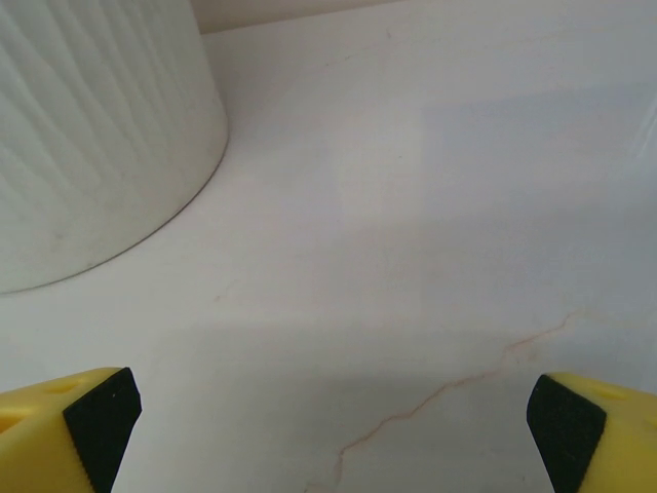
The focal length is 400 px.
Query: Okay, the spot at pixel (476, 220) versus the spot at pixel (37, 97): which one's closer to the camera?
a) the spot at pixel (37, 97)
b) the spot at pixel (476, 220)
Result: a
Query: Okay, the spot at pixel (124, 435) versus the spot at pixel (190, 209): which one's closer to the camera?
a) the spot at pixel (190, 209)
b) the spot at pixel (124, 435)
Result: b
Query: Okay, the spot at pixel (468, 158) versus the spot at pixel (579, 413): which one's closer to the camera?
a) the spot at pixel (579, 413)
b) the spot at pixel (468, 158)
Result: a
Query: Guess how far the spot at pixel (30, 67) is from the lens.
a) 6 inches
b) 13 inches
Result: a
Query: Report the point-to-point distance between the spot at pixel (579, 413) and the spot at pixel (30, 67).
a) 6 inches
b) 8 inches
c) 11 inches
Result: b
